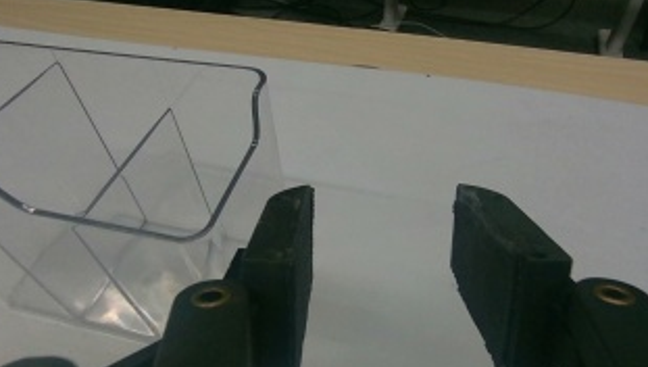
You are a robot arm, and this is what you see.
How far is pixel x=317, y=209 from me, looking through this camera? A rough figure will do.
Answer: 9 in.
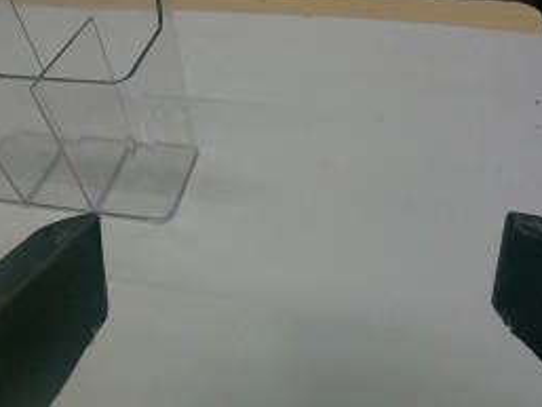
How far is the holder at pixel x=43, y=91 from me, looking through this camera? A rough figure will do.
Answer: 7 in.
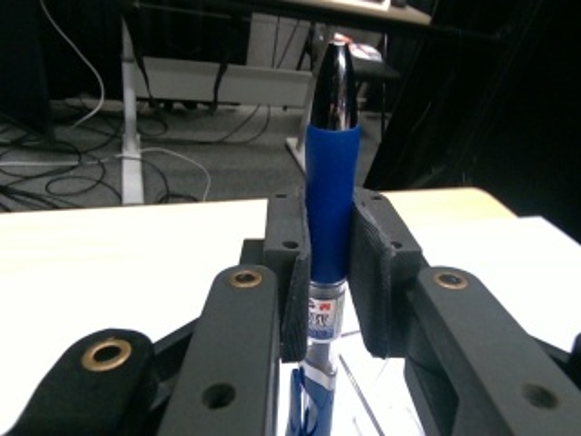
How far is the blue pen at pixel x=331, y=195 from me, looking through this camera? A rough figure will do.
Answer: 4 in.
